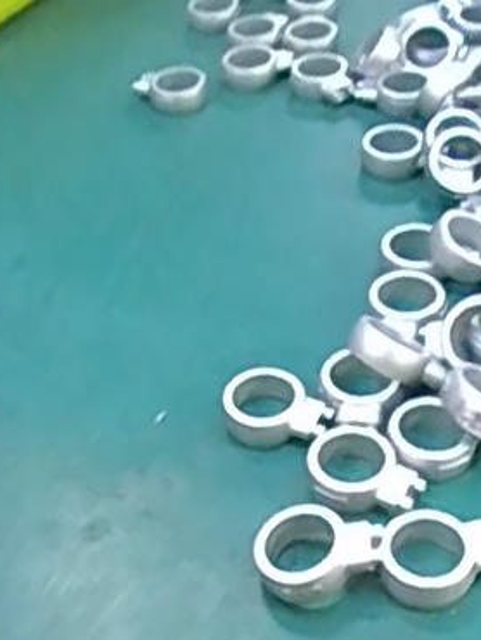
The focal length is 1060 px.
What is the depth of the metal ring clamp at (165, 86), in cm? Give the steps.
Edge pixels: (132, 87), (206, 87)
Actual span: about 3.4 cm
Span in the image = 206 - 132 = 74 px
Depth = focal length * actual span / span in the image = 1060 * 3.4 / 74 = 48.7 cm
